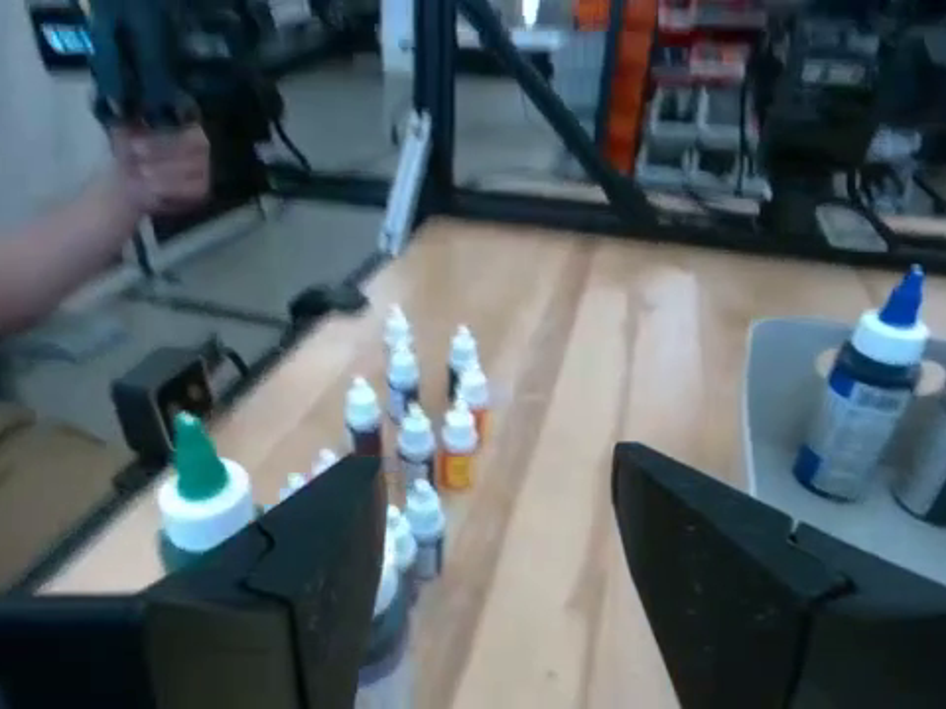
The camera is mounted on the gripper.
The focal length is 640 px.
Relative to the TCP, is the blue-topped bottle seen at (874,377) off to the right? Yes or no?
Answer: Yes.
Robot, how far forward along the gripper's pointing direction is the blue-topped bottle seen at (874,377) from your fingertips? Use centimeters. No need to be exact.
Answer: 17 centimeters.
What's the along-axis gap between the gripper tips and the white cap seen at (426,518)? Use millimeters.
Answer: 130 millimeters.
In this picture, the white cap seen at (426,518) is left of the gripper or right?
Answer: Left.
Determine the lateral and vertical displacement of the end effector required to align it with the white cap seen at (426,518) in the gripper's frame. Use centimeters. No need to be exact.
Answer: Left by 2 centimeters; down by 10 centimeters.
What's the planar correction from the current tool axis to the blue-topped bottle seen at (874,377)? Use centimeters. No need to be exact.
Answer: Right by 19 centimeters; down by 5 centimeters.
